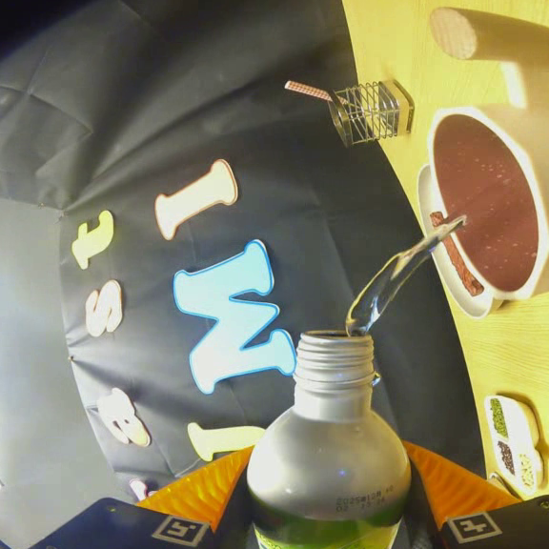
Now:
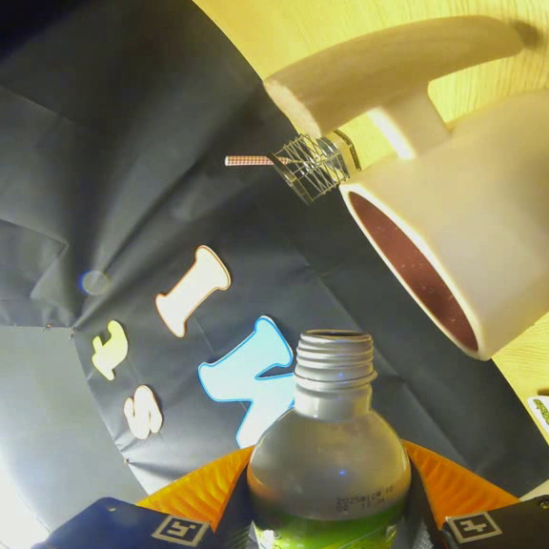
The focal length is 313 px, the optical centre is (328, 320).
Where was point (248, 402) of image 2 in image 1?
[213, 321]
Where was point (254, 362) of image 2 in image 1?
[232, 282]
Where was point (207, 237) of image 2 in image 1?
[228, 154]
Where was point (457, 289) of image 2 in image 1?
[538, 213]
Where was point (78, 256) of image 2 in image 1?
[97, 143]
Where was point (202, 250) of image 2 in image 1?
[220, 163]
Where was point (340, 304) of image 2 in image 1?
[337, 250]
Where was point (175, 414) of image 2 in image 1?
[136, 316]
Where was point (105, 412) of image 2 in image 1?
[66, 301]
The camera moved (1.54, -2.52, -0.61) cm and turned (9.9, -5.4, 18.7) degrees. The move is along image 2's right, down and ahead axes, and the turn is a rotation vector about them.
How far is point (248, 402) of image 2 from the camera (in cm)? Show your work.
Match in image 1: (213, 321)
Lens distortion: too large to triangulate
Depth by eye ≈ 71.0 cm
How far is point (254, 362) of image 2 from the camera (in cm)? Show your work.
Match in image 1: (232, 282)
Lens distortion: too large to triangulate
Depth by eye ≈ 71.4 cm
